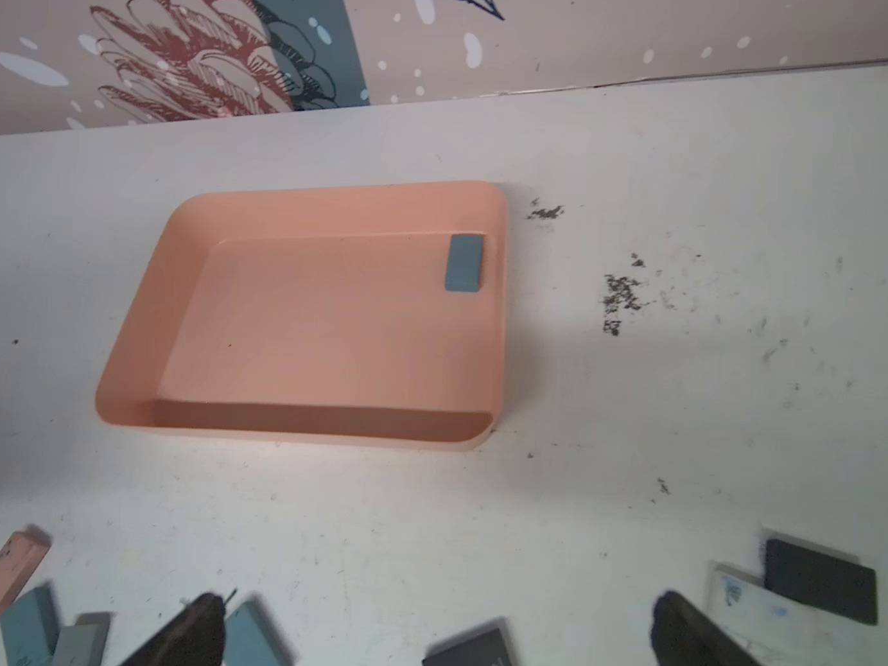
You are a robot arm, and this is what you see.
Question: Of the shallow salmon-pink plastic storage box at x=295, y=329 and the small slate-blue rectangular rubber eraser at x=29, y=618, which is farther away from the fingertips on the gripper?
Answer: the small slate-blue rectangular rubber eraser

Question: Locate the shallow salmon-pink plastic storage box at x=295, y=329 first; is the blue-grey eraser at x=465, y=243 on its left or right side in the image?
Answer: right

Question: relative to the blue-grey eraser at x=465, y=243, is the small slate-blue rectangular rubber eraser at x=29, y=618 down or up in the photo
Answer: down

